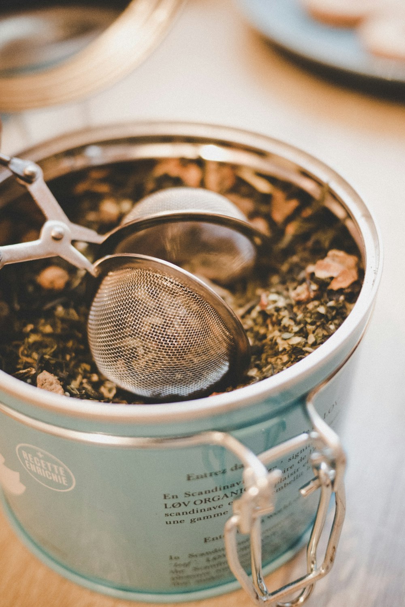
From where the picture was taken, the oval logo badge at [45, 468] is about 8 inches away.
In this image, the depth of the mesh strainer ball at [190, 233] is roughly 9 inches.
